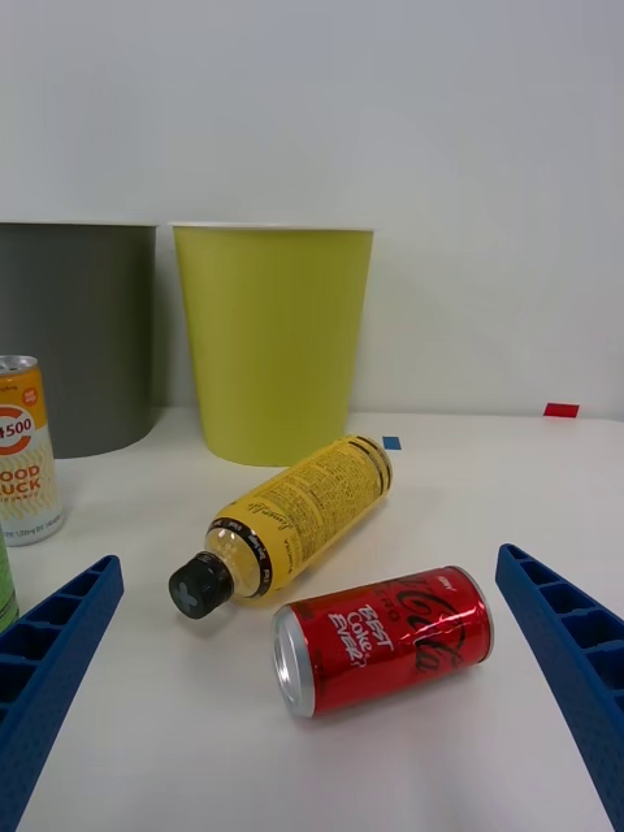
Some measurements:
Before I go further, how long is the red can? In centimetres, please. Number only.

11.7

